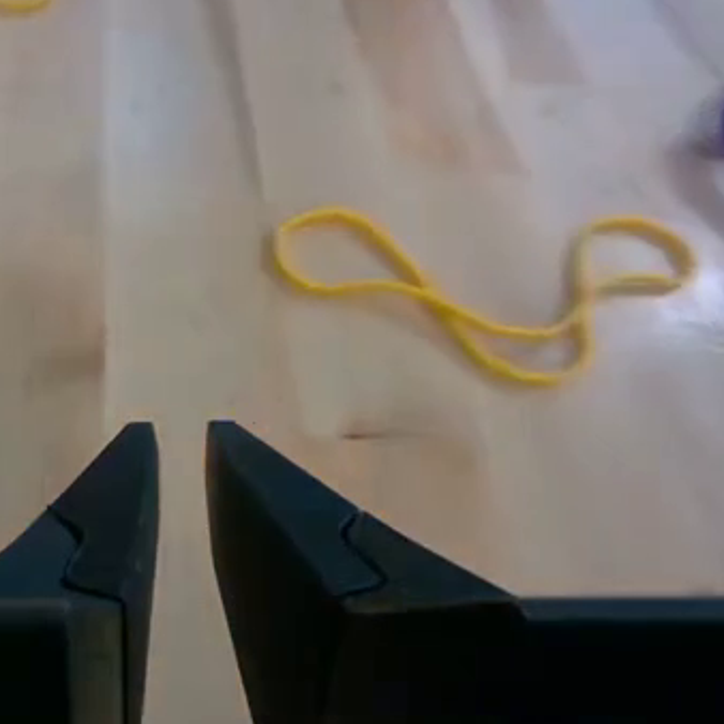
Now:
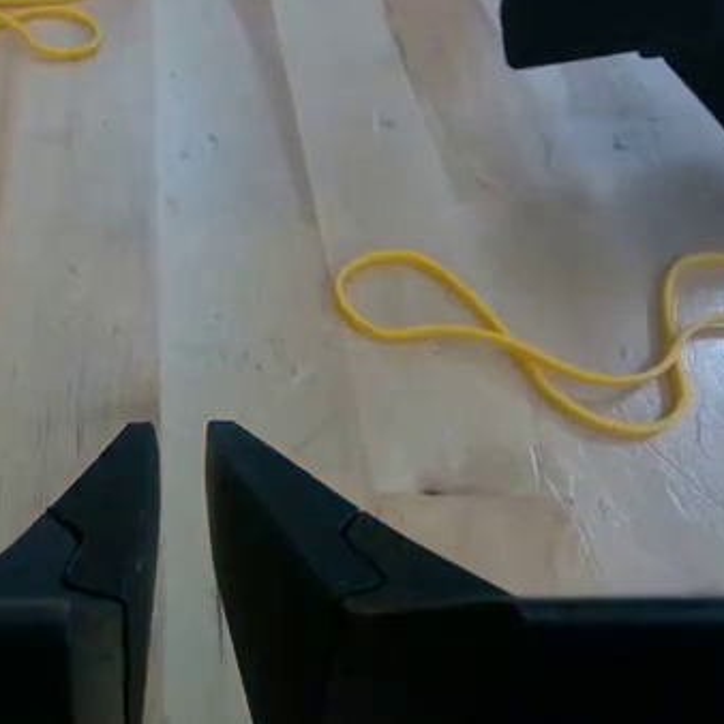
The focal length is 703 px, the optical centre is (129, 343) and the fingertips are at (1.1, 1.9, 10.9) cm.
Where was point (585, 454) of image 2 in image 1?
[498, 401]
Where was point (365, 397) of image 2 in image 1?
[298, 347]
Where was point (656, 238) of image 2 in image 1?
[573, 202]
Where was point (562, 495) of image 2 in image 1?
[477, 438]
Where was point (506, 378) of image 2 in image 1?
[428, 330]
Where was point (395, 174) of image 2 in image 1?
[336, 135]
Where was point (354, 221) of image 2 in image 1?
[295, 179]
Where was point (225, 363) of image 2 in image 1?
[170, 314]
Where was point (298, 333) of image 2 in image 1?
[238, 285]
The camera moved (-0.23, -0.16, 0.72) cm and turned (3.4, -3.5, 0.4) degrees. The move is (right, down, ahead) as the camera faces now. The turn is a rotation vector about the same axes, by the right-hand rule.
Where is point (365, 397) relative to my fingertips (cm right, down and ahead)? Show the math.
Match in image 1: (298, 347)
Lens distortion: small
With the camera's turn undone = (298, 347) rotated by (-3.4, 3.5, -0.4) degrees = (345, 388)
Shift in x = 345 - 365 = -20 px
Pixels from centre = 345 - 129 = 216 px
Depth = (focal length × move right - pixels from centre × move ahead) / shift = (703 × (-0.23) - 216 × 0.72) / (-20) = (-161.69 - 155.52) / (-20) = -317.21 / (-20) = 15.9 cm
Right of the camera = (x - centre x) × depth / focal length = (365 - 129) × 15.9 / 703 = 5.3 cm
Down from the camera = (y - centre y) × depth / focal length = (397 - 343) × 15.9 / 703 = 1.2 cm
From the fingertips = (right, down, depth) - fingertips = (5.3, 1.2, 15.9) - (1.1, 1.9, 10.9) = (4.2, -0.7, 5.0) cm
Between the fingers? no
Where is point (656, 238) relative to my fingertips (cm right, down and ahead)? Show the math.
Match in image 1: (573, 202)
Lens distortion: small
With the camera's turn undone = (573, 202) rotated by (-3.4, 3.5, -0.4) degrees = (630, 237)
Shift in x = 630 - 656 = -26 px
Pixels from centre = 630 - 129 = 501 px
Depth = (focal length × move right - pixels from centre × move ahead) / shift = (703 × (-0.23) - 501 × 0.72) / (-26) = (-161.69 - 360.72) / (-26) = -522.41 / (-26) = 20.1 cm
Right of the camera ≈ 15.3 cm
Down from the camera ≈ -3.0 cm
From the fingertips = (right, down, depth) - fingertips = (15.3, -3.0, 20.1) - (1.1, 1.9, 10.9) = (14.2, -4.9, 9.2) cm
Between the fingers? no
